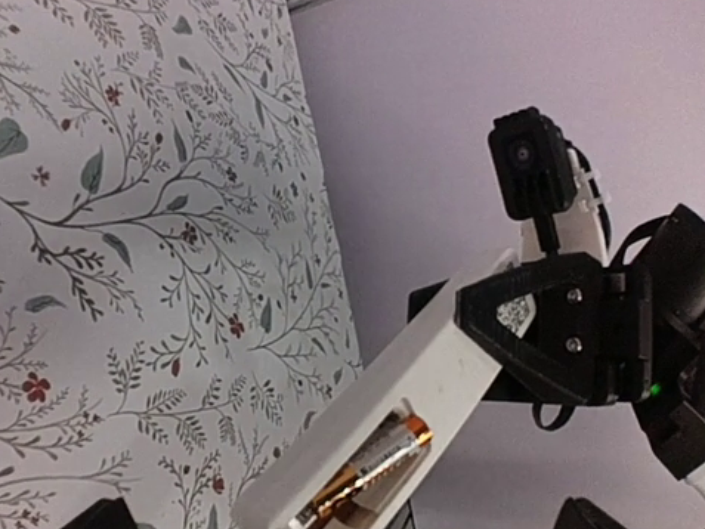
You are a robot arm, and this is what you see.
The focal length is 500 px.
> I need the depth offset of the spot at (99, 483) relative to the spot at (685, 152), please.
approximately -34.3 centimeters
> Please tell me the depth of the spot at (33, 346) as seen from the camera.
approximately 18.9 centimeters
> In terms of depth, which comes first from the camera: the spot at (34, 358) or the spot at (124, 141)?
the spot at (34, 358)
